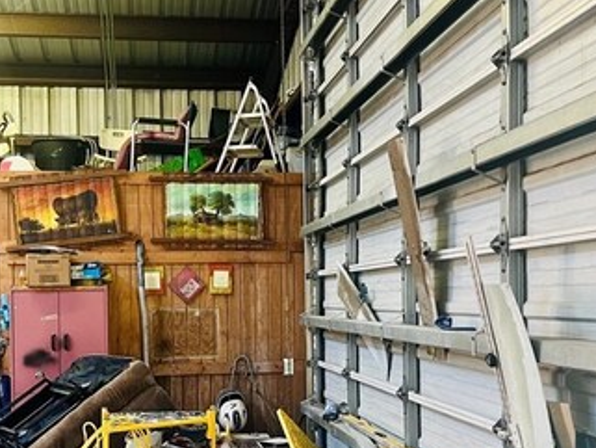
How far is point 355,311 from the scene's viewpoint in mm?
4019

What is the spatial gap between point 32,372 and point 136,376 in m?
1.08

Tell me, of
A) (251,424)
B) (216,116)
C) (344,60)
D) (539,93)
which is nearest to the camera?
(539,93)

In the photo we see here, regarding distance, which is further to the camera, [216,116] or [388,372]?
[216,116]

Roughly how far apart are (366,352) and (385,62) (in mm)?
1707

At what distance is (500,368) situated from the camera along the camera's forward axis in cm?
202

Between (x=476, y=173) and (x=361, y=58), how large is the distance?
1.88 metres

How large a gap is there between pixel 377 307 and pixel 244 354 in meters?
2.36

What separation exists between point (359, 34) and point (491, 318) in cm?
271

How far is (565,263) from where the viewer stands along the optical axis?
2095 mm

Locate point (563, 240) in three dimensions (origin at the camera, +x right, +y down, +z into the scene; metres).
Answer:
(0.78, 0.06, 2.06)

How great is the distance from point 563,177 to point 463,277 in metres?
0.75

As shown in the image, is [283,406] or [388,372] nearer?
[388,372]

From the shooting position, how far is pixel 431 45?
308 centimetres

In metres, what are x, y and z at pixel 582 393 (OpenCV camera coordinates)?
(0.82, 0.49, 1.97)

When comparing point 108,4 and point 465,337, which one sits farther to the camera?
point 108,4

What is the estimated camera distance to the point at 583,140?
6.58ft

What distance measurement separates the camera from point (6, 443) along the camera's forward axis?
13.3 feet

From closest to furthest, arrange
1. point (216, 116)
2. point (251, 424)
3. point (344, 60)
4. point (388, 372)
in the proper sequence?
point (388, 372) < point (344, 60) < point (251, 424) < point (216, 116)

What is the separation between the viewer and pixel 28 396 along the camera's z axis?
4484 millimetres

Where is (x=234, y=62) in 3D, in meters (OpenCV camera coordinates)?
(-0.81, -2.00, 8.63)

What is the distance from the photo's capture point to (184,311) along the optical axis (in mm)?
5875

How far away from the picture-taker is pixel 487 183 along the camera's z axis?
102 inches
